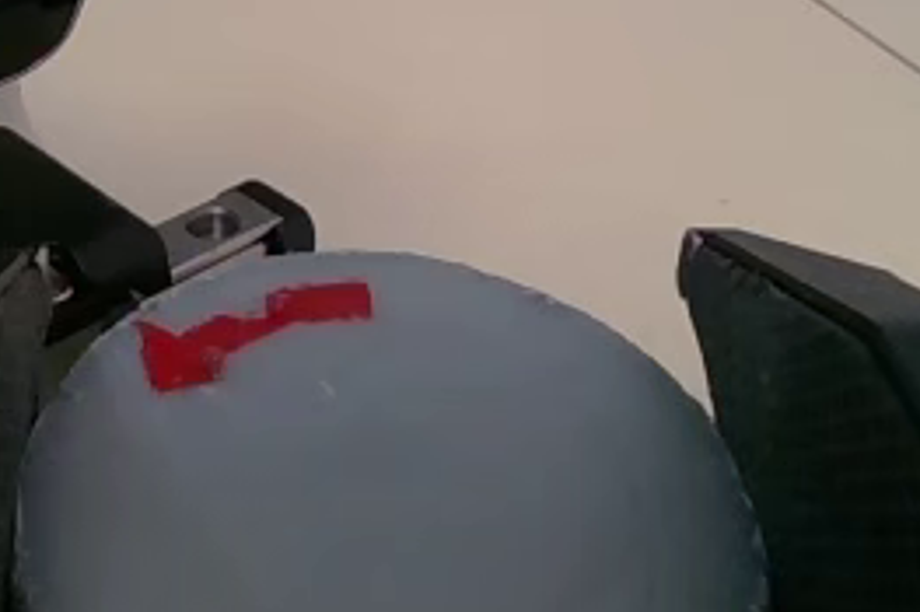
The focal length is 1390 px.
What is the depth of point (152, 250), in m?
0.152
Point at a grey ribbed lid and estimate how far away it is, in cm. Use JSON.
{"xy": [372, 501], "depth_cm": 8.5}
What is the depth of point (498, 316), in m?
0.099
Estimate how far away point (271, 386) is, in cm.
9.3
